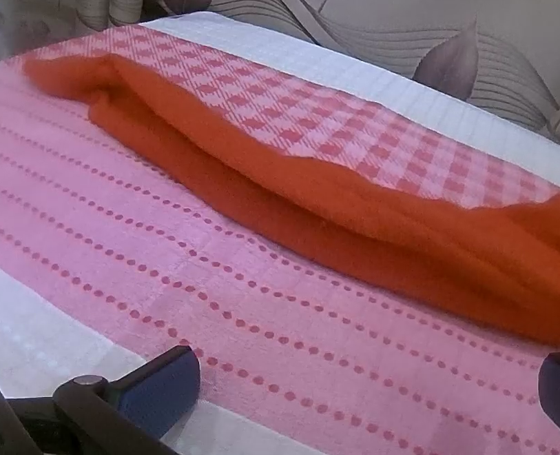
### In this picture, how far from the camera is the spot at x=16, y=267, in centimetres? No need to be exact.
18 centimetres

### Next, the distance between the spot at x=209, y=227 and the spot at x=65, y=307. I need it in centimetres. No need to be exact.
7 centimetres

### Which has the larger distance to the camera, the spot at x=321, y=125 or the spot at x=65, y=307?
The spot at x=321, y=125

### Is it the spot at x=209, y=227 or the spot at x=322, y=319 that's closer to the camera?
The spot at x=322, y=319

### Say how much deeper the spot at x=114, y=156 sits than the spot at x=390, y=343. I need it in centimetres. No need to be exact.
6 centimetres

